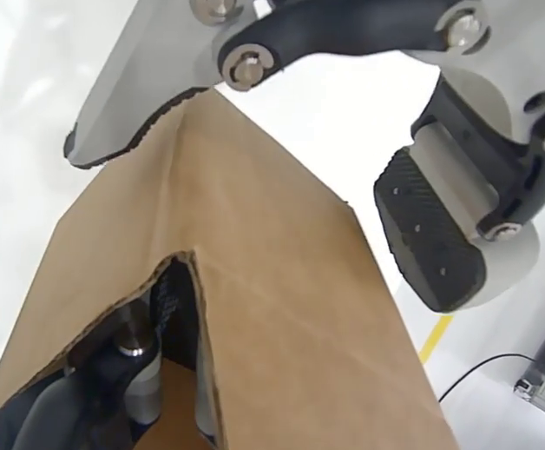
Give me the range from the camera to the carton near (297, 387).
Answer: 2.6 inches
